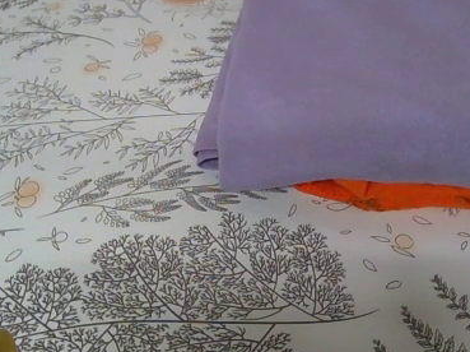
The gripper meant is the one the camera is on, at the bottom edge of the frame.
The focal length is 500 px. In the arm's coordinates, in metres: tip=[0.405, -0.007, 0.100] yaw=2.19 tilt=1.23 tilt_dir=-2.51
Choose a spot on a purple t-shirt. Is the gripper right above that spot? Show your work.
Purple t-shirt: at (447, 60)
Going straight down, the gripper lands: below the picture
Error right in the picture ≈ 0.083 m
Error up in the picture ≈ 0.149 m
Picture right, in the arm's axes = (cos(yaw), sin(yaw)) = (cos(2.19), sin(2.19)) = (-0.580, 0.814)
Picture up, in the arm's axes = (-sin(yaw), cos(yaw)) = (-0.814, -0.580)
Move = error right × picture right + error up × picture up = 0.083 × (-0.580, 0.814) + 0.149 × (-0.814, -0.580) = (-0.169, -0.019) m
Target = tip + move = (0.405, -0.007) + (-0.169, -0.019) = (0.236, -0.026) m
Length of the move = √((-0.169)² + (-0.019)²) = 0.170 m
Lined up (within 0.02 m)? 0.170 ≥ 0.02, so no
